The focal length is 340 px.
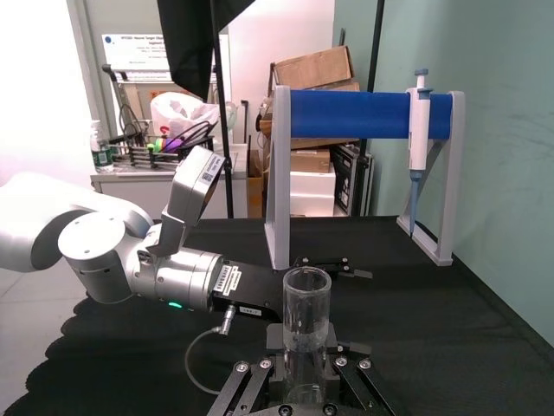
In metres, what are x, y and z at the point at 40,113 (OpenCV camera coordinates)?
(-1.824, -0.756, 2.563)

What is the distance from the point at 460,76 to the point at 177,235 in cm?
104.8

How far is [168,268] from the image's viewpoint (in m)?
0.32

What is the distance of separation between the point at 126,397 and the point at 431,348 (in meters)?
0.35

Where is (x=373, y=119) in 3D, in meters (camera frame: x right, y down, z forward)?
(0.141, -0.143, 0.515)

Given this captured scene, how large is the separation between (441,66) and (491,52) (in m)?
0.23

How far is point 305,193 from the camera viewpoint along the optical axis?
174.2 centimetres

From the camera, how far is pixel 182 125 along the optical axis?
1.33 m

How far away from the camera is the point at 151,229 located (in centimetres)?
31.3

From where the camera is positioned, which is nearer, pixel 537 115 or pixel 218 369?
pixel 218 369

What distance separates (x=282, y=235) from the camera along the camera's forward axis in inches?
20.38

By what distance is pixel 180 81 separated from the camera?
1.05 metres

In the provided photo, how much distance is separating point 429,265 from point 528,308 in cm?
40.9

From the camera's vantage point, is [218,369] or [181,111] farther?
[181,111]

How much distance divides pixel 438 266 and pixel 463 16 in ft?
2.69

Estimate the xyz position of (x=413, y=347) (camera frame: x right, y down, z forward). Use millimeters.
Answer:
(161, 163, 411)

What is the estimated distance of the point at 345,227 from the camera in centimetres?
70.3

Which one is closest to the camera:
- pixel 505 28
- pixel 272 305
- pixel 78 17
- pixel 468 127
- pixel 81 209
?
pixel 272 305

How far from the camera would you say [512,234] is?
828 mm

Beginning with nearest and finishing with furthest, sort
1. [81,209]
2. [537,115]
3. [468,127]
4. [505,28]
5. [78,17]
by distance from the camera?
[81,209] < [537,115] < [505,28] < [468,127] < [78,17]

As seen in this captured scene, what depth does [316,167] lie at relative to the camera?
5.754ft

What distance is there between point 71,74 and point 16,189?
2650 mm
